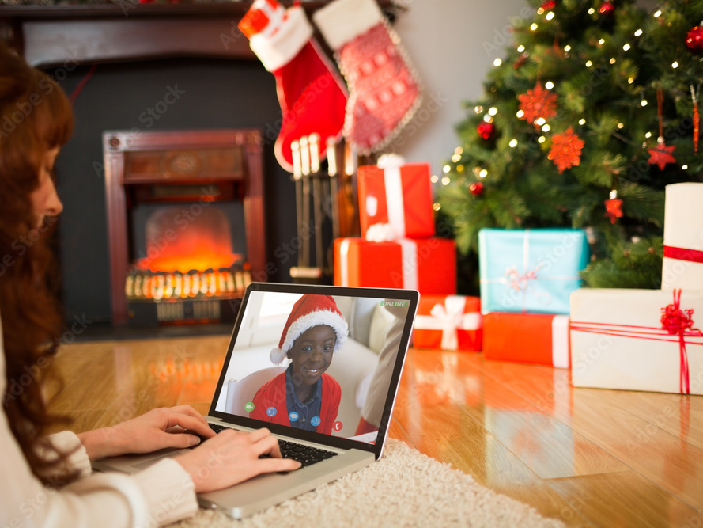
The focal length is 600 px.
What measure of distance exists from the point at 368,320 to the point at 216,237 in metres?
2.18

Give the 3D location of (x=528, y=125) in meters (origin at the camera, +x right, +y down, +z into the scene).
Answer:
(0.66, -0.51, 2.23)

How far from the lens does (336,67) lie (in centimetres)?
290

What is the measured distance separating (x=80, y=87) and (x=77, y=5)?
410mm

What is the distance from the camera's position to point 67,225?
118 inches

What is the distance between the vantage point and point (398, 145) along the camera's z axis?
121 inches

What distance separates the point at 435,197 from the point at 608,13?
1.07m

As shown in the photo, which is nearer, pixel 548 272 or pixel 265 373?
pixel 265 373

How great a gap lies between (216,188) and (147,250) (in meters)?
0.48

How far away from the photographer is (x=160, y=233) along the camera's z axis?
3.07 metres

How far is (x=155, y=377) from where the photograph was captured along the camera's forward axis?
1879 mm

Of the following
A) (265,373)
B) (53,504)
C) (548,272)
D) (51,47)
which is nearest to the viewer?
(53,504)

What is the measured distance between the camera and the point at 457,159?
2.50m

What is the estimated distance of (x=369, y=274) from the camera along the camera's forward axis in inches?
90.9

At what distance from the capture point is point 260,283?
3.94ft

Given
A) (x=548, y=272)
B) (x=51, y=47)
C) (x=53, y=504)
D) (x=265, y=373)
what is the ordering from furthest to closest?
(x=51, y=47), (x=548, y=272), (x=265, y=373), (x=53, y=504)

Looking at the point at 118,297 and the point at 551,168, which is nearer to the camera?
the point at 551,168

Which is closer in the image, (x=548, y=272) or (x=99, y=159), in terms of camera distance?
(x=548, y=272)

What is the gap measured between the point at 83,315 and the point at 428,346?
1.86 metres

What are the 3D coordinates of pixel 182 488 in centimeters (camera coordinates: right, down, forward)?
(-21, 27, 72)

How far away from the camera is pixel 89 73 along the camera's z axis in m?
2.94

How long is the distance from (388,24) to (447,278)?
131 cm

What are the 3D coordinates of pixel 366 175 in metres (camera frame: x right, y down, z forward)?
(0.06, -0.37, 2.49)
